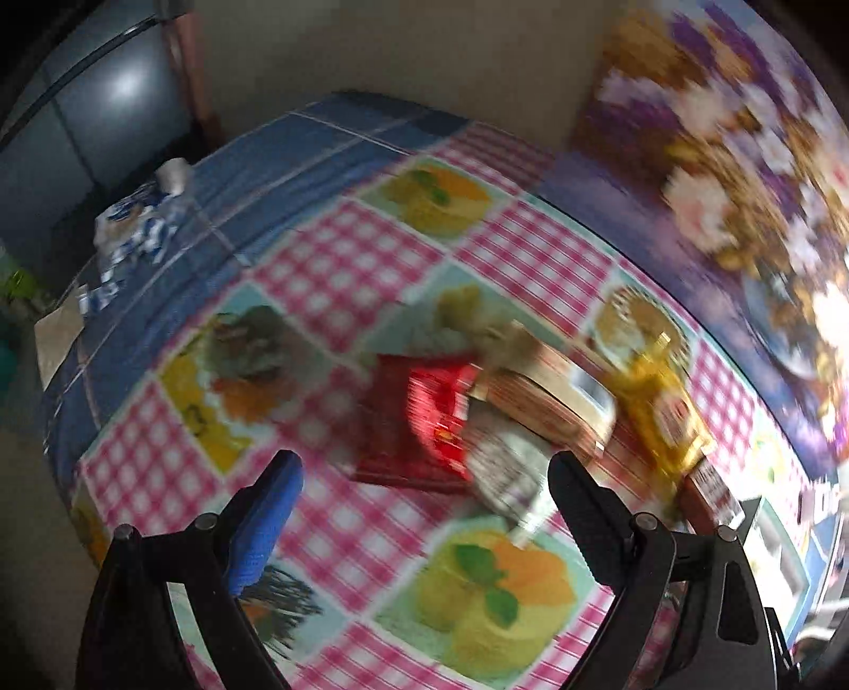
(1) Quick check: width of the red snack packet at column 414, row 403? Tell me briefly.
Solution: Maybe 2 inches.
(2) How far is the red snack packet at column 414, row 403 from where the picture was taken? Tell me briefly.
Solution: 7 inches.
